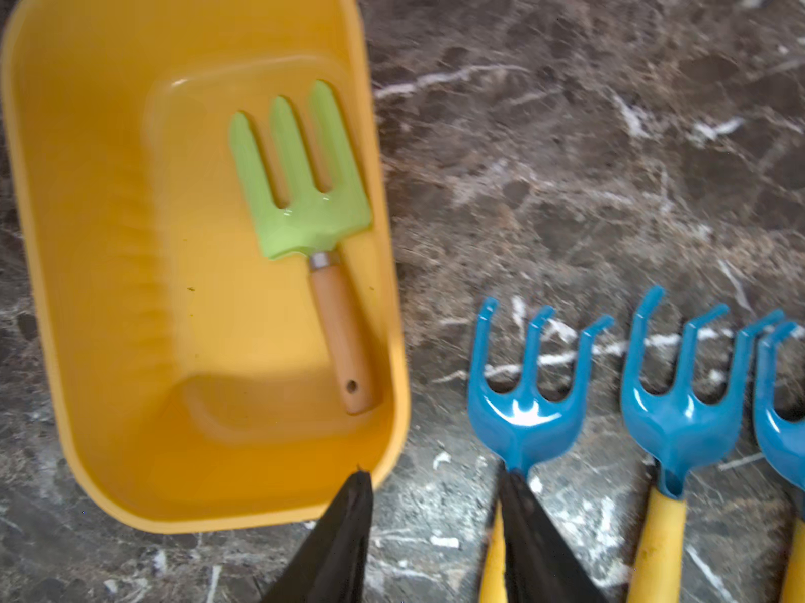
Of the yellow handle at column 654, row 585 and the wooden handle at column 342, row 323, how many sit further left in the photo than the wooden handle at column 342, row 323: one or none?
none
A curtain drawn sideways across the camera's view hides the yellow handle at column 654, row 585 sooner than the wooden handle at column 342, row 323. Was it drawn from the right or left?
right
